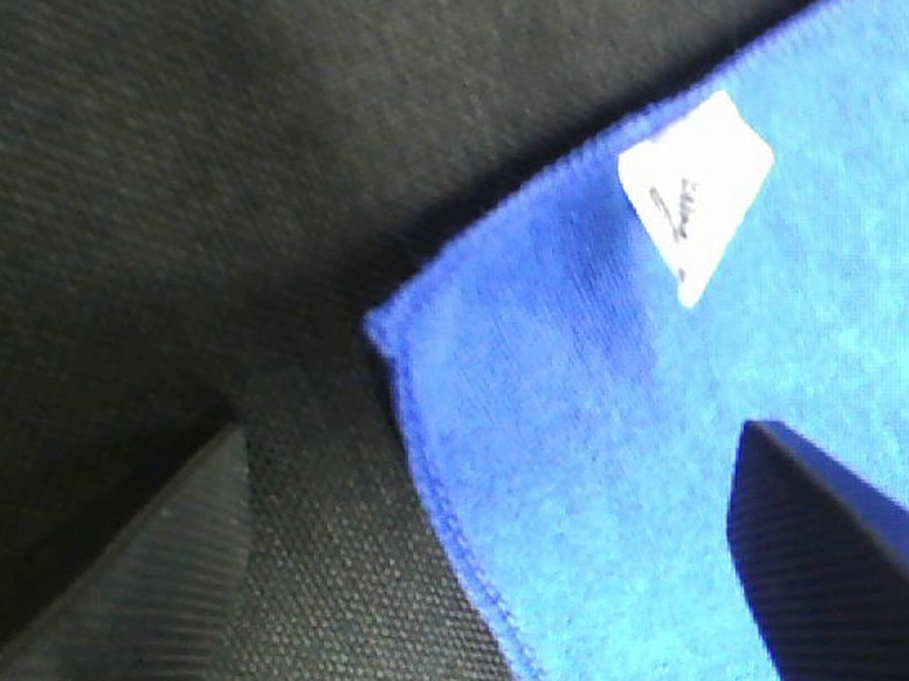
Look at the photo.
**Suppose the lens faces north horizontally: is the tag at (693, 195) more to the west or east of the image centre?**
east

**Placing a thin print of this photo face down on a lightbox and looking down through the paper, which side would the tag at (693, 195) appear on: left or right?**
left

